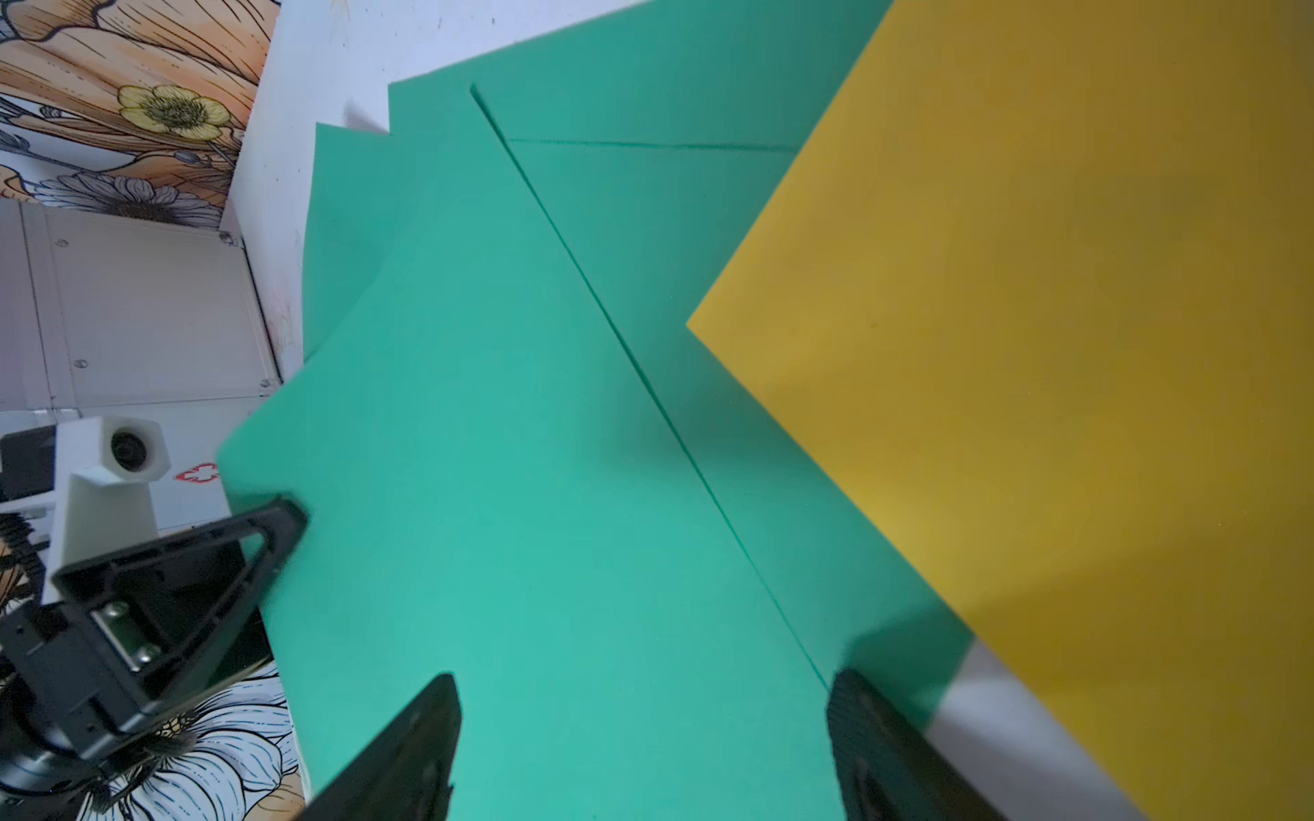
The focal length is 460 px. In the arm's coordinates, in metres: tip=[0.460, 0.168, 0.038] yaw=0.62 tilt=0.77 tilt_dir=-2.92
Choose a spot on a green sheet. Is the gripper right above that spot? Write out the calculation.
Green sheet: at (517, 551)
Spot straight below the gripper: (722, 628)
Error right in the image ~ -0.075 m
Error up in the image ~ 0.000 m
Image right, in the arm's axes = (cos(yaw), sin(yaw)) = (cos(0.62), sin(0.62)) = (0.814, 0.581)
Image up, in the arm's axes = (-sin(yaw), cos(yaw)) = (-0.581, 0.814)
Move = error right * image right + error up * image up = -0.075 * (0.814, 0.581) + 0.000 * (-0.581, 0.814) = (-0.061, -0.044) m
Goal = tip + move = (0.460, 0.168) + (-0.061, -0.044) = (0.399, 0.124) m
Distance to move = sqrt((-0.061)**2 + (-0.044)**2) = 0.075 m
Lined up (within 0.02 m)? 0.075 >= 0.02, so no
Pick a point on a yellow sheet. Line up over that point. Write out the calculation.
Yellow sheet: at (1010, 303)
Spot straight below the gripper: (722, 628)
Error right in the image ~ 0.049 m
Error up in the image ~ 0.073 m
Image right, in the arm's axes = (cos(yaw), sin(yaw)) = (cos(0.62), sin(0.62)) = (0.814, 0.581)
Image up, in the arm's axes = (-sin(yaw), cos(yaw)) = (-0.581, 0.814)
Move = error right * image right + error up * image up = 0.049 * (0.814, 0.581) + 0.073 * (-0.581, 0.814) = (-0.003, 0.088) m
Goal = tip + move = (0.460, 0.168) + (-0.003, 0.088) = (0.457, 0.256) m
Distance to move = sqrt((-0.003)**2 + 0.088**2) = 0.088 m
Lined up already (within 0.02 m)? 0.088 >= 0.02, so no
